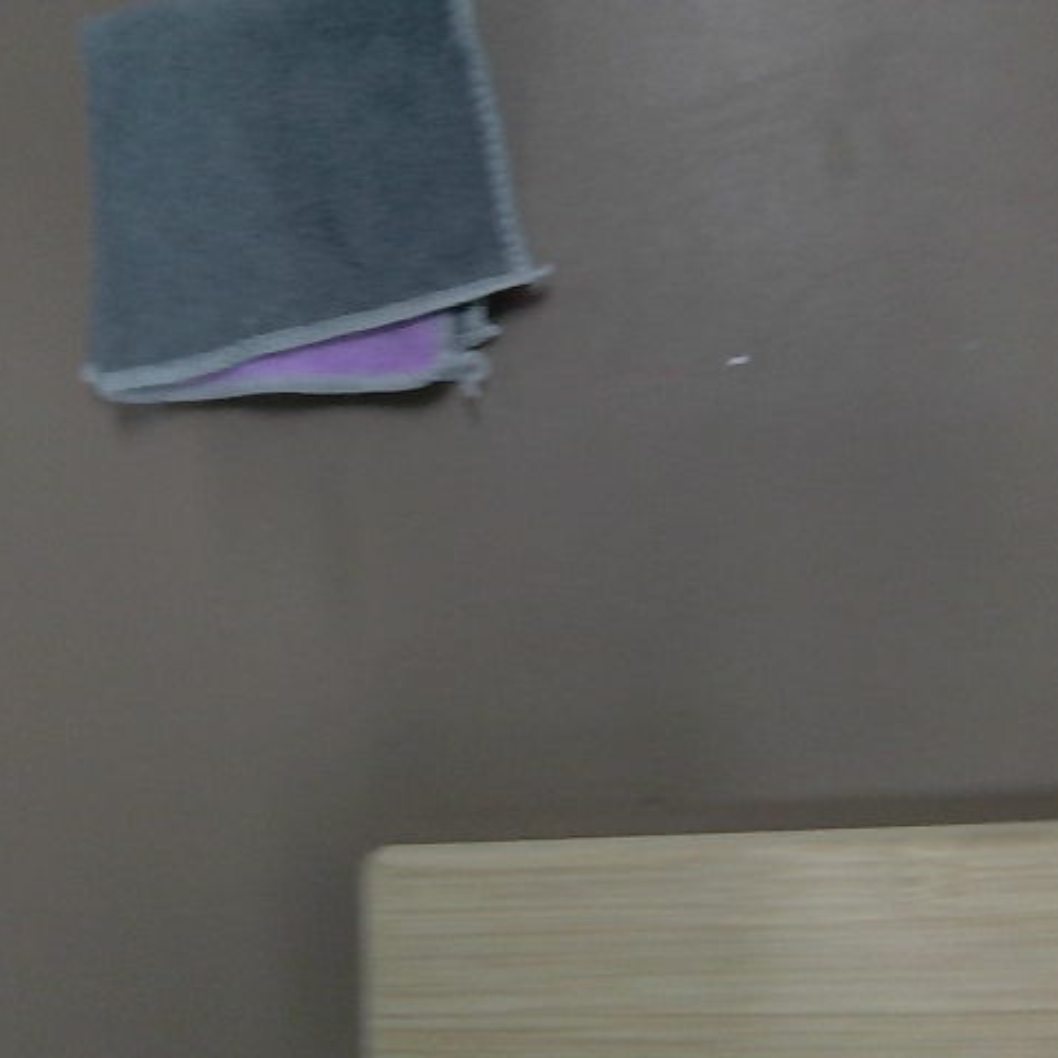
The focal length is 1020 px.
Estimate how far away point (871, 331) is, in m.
0.287
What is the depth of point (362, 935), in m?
0.291
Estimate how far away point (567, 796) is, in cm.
28.7
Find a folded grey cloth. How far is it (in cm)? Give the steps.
Pixel: (294, 190)
Opposite edges: (93, 202), (514, 202)
Span in pixels = 514 - 93 = 421 px
True span: about 13.5 cm
Depth = focal length * true span / span in pixels = 1020 * 13.5 / 421 = 32.7 cm
